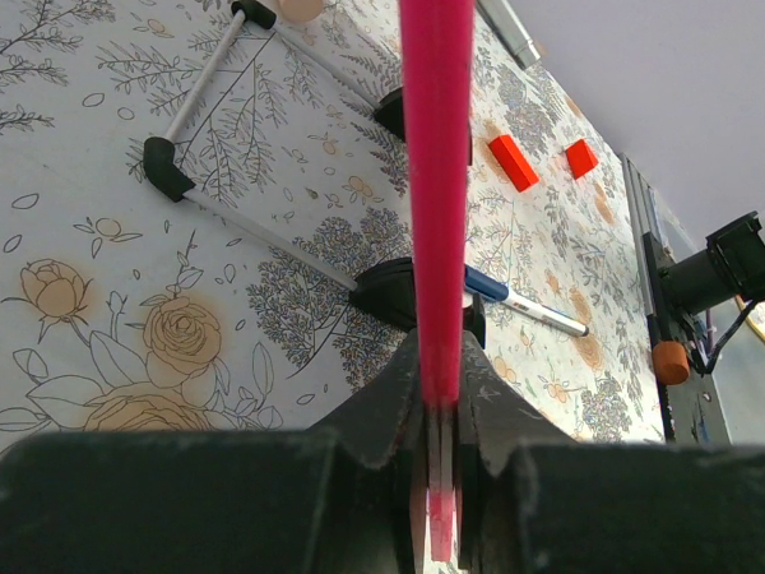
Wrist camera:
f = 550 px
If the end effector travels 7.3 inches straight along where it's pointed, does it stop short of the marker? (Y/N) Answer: N
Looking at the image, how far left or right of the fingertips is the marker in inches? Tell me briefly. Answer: Probably 0.9 inches right.
